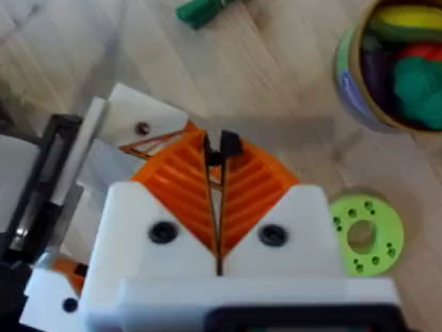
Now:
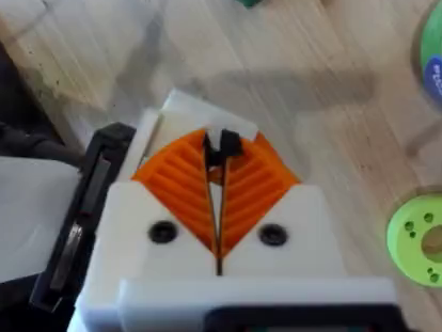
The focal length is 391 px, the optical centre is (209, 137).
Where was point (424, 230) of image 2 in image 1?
[349, 224]
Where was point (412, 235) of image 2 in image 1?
[339, 229]
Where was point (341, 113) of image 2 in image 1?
[275, 122]
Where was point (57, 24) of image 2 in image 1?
[25, 40]
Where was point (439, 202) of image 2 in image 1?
[360, 199]
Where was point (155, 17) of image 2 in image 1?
[113, 36]
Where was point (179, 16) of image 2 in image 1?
[135, 36]
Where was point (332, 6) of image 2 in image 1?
[266, 31]
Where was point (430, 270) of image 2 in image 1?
[356, 261]
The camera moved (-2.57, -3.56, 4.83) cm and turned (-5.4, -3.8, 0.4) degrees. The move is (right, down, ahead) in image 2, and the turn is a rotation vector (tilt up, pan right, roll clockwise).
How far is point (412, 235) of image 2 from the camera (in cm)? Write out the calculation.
Same point in image 1: (339, 229)
Lens distortion: small
Corrected for the turn = (339, 229) rotated by (5.4, 3.8, -0.4) degrees = (366, 192)
Parallax in x = 366 - 412 = -46 px
Pixels from centre = 366 - 209 = 157 px
Depth = (focal length * move right - pixels from centre * move ahead) / parallax = (391 * (-2.57) - 157 * 4.83) / (-46) = (-1004.87 - 758.31) / (-46) = -1763.18 / (-46) = 38.3 cm
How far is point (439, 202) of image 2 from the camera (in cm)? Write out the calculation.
Same point in image 1: (360, 199)
Lens distortion: small
Corrected for the turn = (360, 199) rotated by (5.4, 3.8, -0.4) degrees = (389, 162)
Parallax in x = 389 - 439 = -50 px
Pixels from centre = 389 - 209 = 180 px
Depth = (focal length * move right - pixels from centre * move ahead) / parallax = (391 * (-2.57) - 180 * 4.83) / (-50) = (-1004.87 - 869.4) / (-50) = -1874.27 / (-50) = 37.5 cm
